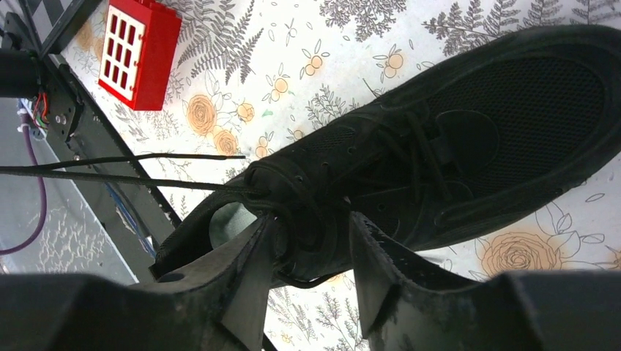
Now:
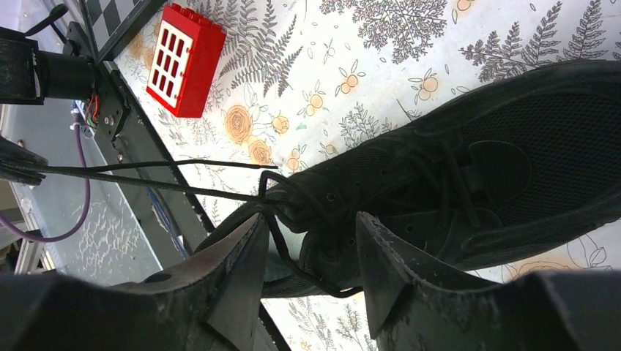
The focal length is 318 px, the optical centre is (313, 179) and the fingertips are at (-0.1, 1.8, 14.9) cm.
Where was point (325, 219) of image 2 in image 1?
[294, 204]
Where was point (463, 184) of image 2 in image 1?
[433, 157]
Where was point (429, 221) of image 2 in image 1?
[400, 197]
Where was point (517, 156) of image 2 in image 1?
[484, 124]
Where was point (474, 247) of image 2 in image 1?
[447, 222]
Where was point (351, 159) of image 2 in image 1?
[318, 139]
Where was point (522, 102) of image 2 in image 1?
[487, 69]
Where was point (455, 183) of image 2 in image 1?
[424, 156]
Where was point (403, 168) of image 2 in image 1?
[371, 144]
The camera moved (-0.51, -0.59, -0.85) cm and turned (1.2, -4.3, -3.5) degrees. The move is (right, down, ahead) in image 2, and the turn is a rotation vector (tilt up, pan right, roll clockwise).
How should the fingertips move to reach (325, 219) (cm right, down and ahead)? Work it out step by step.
Match in image 1: (294, 204)
Lens distortion: small
With the camera's turn undone = (294, 204) rotated by (-1.2, 4.3, 3.5) degrees = (316, 210)
Shift in x = 316 − 325 = -9 px, too small to triangulate
Estimated depth ≈ 16.1 cm
Right of the camera = (x − centre x) × depth ÷ focal length = (325 − 313) × 16.1 ÷ 318 = 0.6 cm
Down from the camera = (y − centre y) × depth ÷ focal length = (219 − 179) × 16.1 ÷ 318 = 2.0 cm
From the fingertips = (right, down, depth) − fingertips = (0.6, 2.0, 16.1) − (-0.1, 1.8, 14.9) = (0.7, 0.2, 1.2) cm
Between the fingers? maybe
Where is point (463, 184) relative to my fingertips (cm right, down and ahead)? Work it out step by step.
Match in image 1: (433, 157)
Lens distortion: small
With the camera's turn undone = (433, 157) rotated by (-1.2, 4.3, 3.5) degrees = (462, 171)
Shift in y = 171 − 184 = -13 px
Pixels from centre = 171 − 179 = -8 px
Depth = (focal length × move down − pixels from centre × move ahead) ÷ shift = (318 × (-0.59) − (-8) × (-0.85)) ÷ (-13) = (-187.62 − 6.8) ÷ (-13) = -194.42 ÷ (-13) = 15.0 cm
Right of the camera = (x − centre x) × depth ÷ focal length = (463 − 313) × 15.0 ÷ 318 = 7.1 cm
Down from the camera = (y − centre y) × depth ÷ focal length = (184 − 179) × 15.0 ÷ 318 = 0.2 cm
From the fingertips = (right, down, depth) − fingertips = (7.1, 0.2, 15.0) − (-0.1, 1.8, 14.9) = (7.2, -1.6, 0.1) cm
Between the fingers? no
